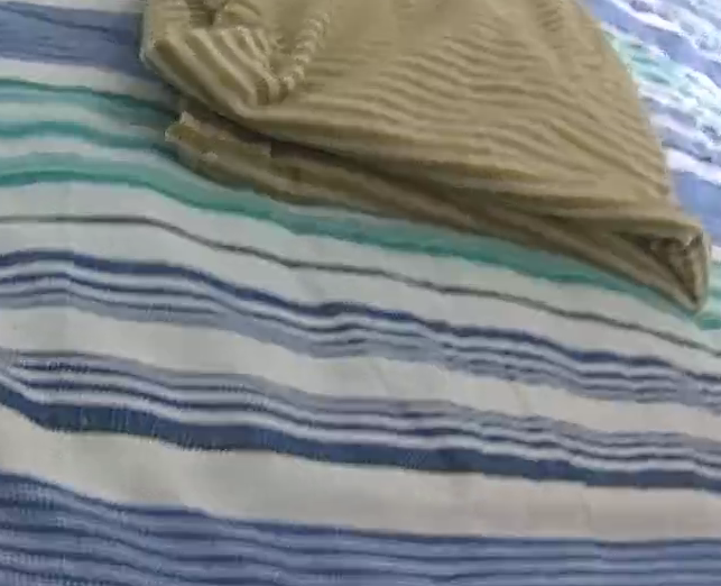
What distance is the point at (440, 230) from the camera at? About 21.3 centimeters.
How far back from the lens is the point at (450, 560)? 14.0 centimeters, roughly.
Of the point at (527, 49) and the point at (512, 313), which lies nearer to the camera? The point at (512, 313) is the nearer one.
